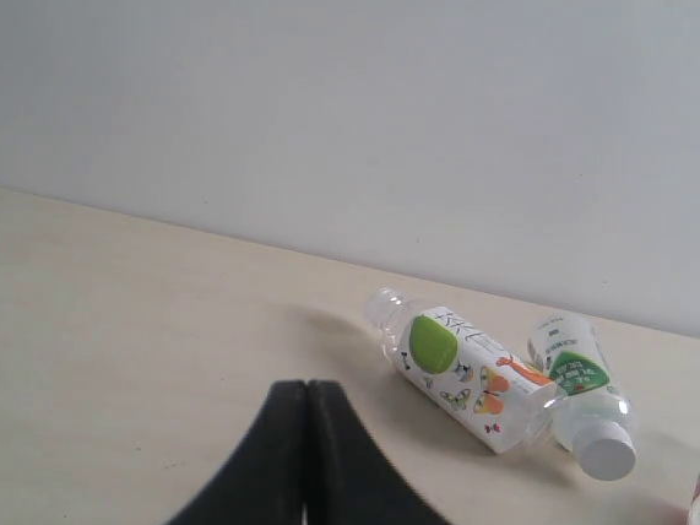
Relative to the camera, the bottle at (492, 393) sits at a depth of 44 cm.
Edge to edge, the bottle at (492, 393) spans 7 cm.
